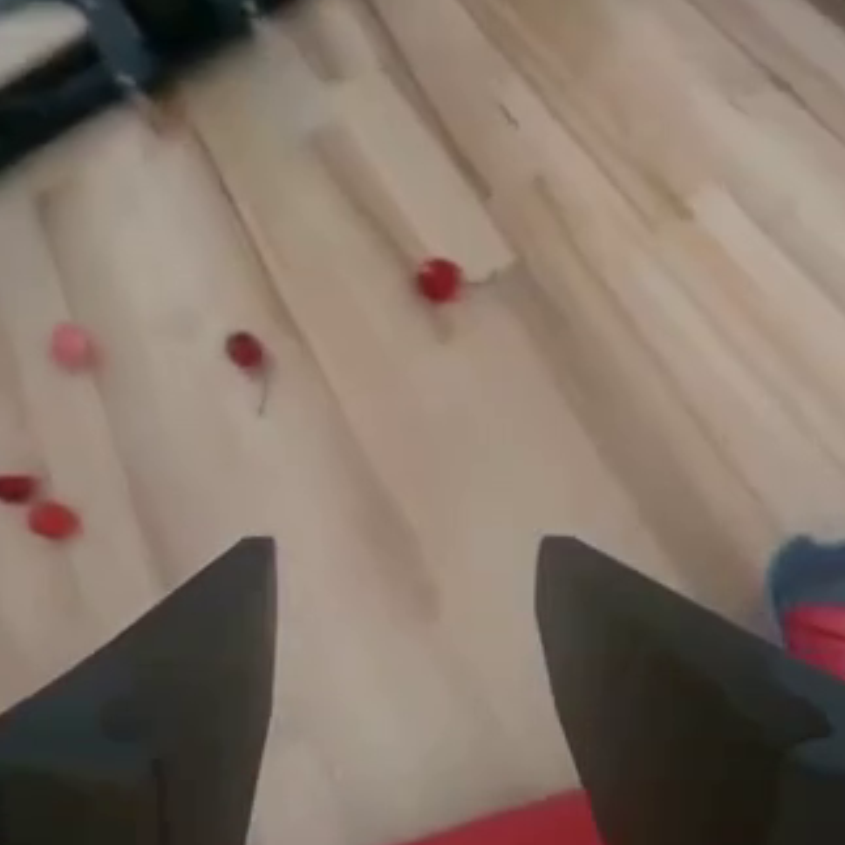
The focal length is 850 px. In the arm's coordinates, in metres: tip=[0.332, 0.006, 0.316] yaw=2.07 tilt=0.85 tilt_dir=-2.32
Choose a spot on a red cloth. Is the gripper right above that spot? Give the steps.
Red cloth: at (534, 843)
Spot straight below the gripper: (604, 747)
Error right in the picture ≈ -0.033 m
Error up in the picture ≈ -0.040 m
Picture right, in the arm's axes = (cos(yaw), sin(yaw)) = (cos(2.07), sin(2.07)) = (-0.479, 0.878)
Picture up, in the arm's axes = (-sin(yaw), cos(yaw)) = (-0.878, -0.479)
Move = error right · picture right + error up · picture up = -0.033 · (-0.479, 0.878) + (-0.040) · (-0.878, -0.479) = (0.051, -0.010) m
New position = tip + move = (0.332, 0.006) + (0.051, -0.010) = (0.383, -0.004) m
Length of the move = √(0.051² + (-0.010)²) = 0.052 m
Lined up (within 0.02 m)? 0.052 ≥ 0.02, so no
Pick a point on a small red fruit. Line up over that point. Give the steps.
Small red fruit: at (440, 281)
Spot straight below the gripper: (604, 747)
Error right in the picture ≈ -0.061 m
Error up in the picture ≈ 0.262 m
Picture right, in the arm's axes = (cos(yaw), sin(yaw)) = (cos(2.07), sin(2.07)) = (-0.479, 0.878)
Picture up, in the arm's axes = (-sin(yaw), cos(yaw)) = (-0.878, -0.479)
Move = error right · picture right + error up · picture up = -0.061 · (-0.479, 0.878) + 0.262 · (-0.878, -0.479) = (-0.201, -0.179) m
New position = tip + move = (0.332, 0.006) + (-0.201, -0.179) = (0.131, -0.173) m
Length of the move = √((-0.201)² + (-0.179)²) = 0.269 m
Already lined up (within 0.02 m)? 0.269 ≥ 0.02, so no
